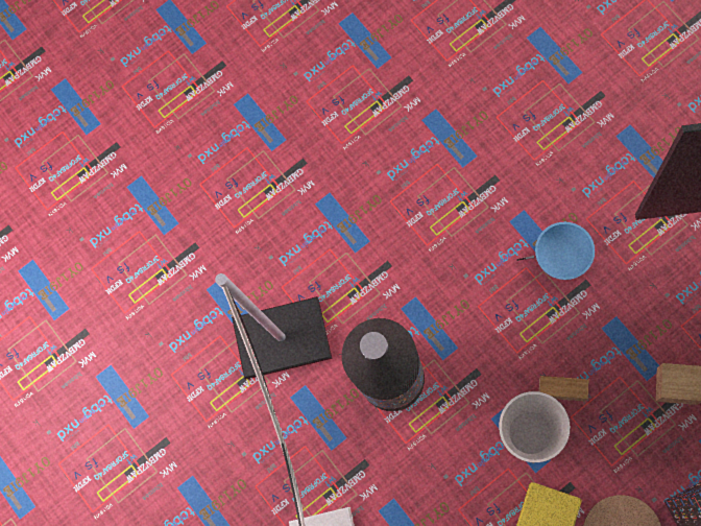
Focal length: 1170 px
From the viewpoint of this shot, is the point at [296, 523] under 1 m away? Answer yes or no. no
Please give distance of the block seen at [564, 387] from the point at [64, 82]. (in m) ~0.85 m
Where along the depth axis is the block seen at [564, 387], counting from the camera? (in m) ~1.53 m
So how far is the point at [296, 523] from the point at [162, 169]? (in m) ~0.54 m
